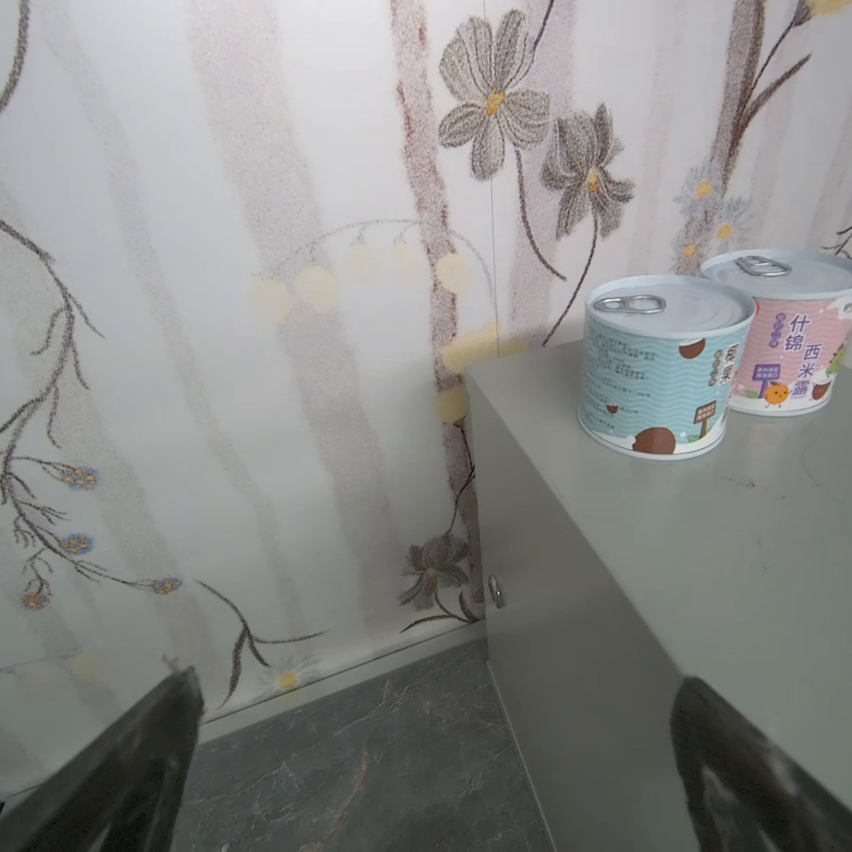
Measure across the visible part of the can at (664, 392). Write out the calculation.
Real size ≈ 9.4 cm
Endpoints: (660, 459), (673, 276)
Size in the image = √((673 − 660)² + (459 − 276)²) = 183 px
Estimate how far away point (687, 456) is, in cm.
23.3
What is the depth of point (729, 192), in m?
0.466
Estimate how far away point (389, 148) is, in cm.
35.7
